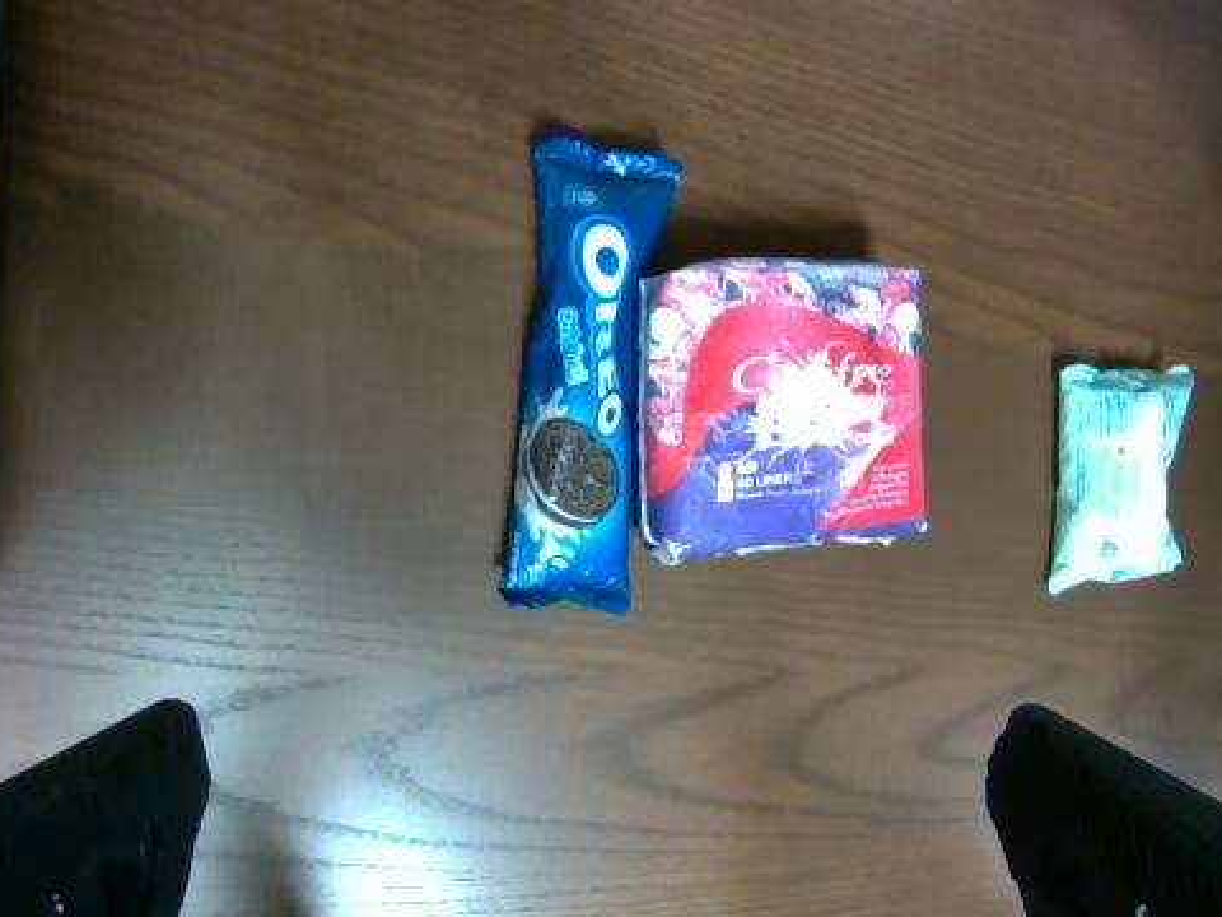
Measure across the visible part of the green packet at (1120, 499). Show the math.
True size ~ 12.2 cm
Endpoints: (1116, 582), (1127, 371)
Apparent size = sqrt((1127 - 1116)**2 + (582 - 371)**2) = 211 px
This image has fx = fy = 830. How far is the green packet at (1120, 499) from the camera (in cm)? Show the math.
Depth = focal length * true size / apparent size = 830 * 12.2 / 211 = 48.0 cm
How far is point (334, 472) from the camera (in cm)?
34.0
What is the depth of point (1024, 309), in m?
0.451
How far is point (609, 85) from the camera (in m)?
0.362
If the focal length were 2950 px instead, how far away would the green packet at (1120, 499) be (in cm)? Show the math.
Depth = focal length * true size / apparent size = 2950 * 12.2 / 211 = 170.6 cm
